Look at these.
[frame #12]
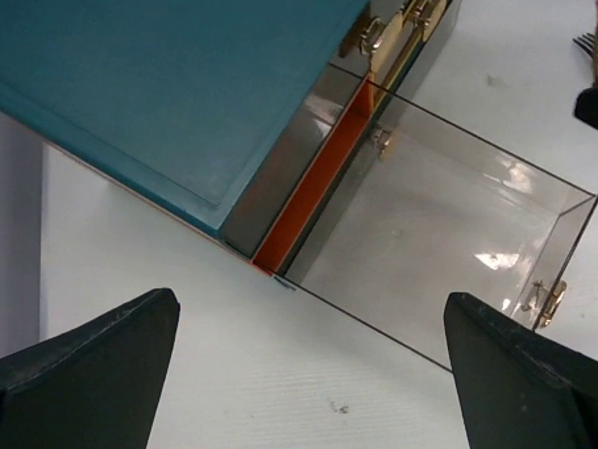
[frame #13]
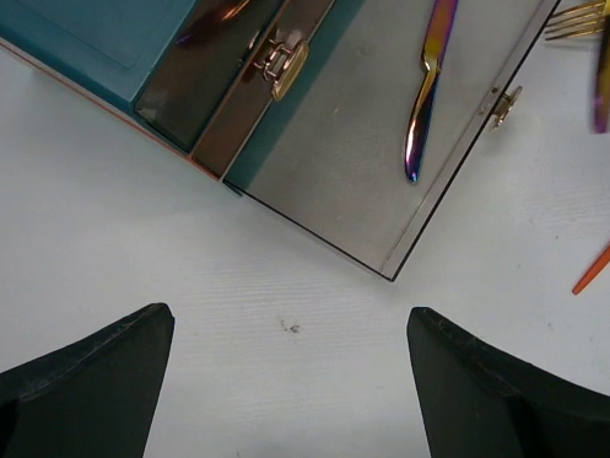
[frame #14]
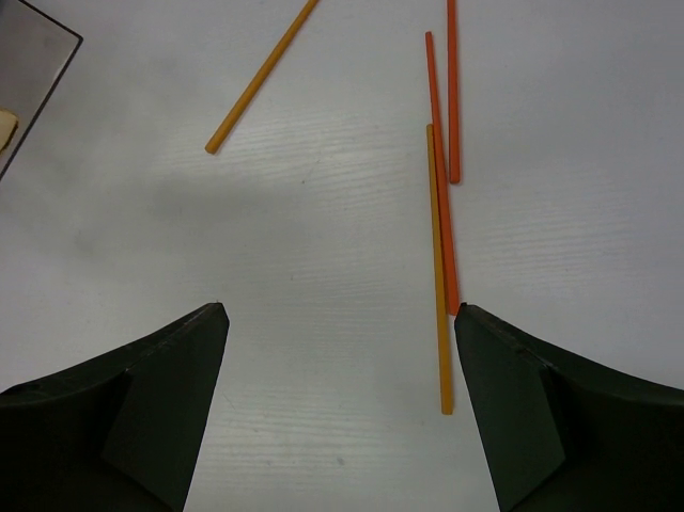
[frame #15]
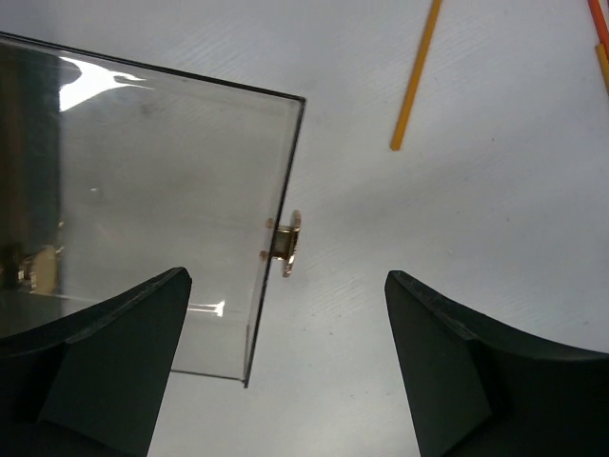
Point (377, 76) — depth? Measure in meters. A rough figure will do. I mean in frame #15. 0.28 m
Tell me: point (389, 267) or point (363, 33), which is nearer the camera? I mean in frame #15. Point (363, 33)
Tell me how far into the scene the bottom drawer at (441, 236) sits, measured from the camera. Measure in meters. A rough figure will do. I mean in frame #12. 0.49 m
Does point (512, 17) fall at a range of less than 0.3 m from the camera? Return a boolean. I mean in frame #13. False
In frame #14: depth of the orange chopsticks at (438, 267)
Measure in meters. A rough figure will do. 0.27 m
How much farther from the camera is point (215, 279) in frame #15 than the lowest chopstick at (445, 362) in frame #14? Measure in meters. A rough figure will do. 0.06 m
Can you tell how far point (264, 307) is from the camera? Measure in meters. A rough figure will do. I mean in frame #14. 0.30 m
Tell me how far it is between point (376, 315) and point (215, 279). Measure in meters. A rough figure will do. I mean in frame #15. 0.15 m
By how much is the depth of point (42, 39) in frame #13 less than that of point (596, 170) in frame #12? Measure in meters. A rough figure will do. 0.29 m
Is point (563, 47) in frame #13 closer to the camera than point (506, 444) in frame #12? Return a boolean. False
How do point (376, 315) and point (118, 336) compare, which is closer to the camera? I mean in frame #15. Point (118, 336)
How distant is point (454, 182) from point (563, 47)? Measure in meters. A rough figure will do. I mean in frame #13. 0.15 m
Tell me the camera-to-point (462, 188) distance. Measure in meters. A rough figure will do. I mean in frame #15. 0.30 m
